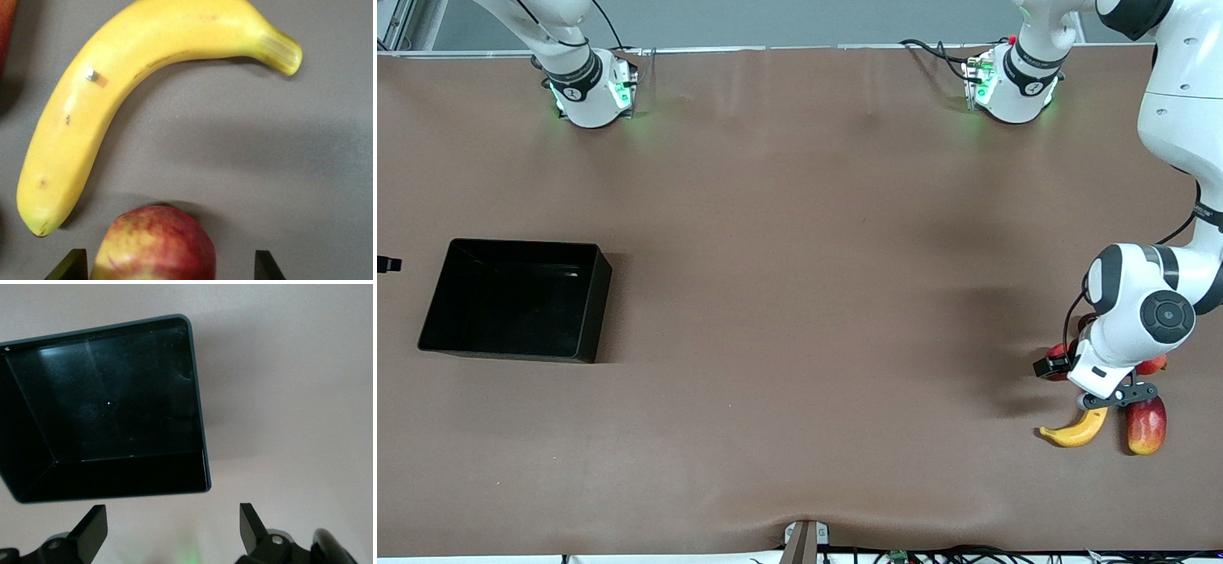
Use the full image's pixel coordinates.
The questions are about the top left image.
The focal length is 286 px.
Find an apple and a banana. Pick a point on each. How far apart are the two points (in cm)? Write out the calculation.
Apple: at (152, 272), depth ≈ 13.1 cm
Banana: at (111, 66), depth ≈ 14.6 cm
Offset in the image plane ≈ 10.3 cm
Depth offset = 14.6 − 13.1 = 1.5 cm
Total distance = √(offset in the image plane² + depth offset²) = √(10.3² + 1.5²) = 10.4 cm
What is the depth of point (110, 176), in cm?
19.1
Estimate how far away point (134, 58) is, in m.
0.147
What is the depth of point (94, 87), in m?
0.148
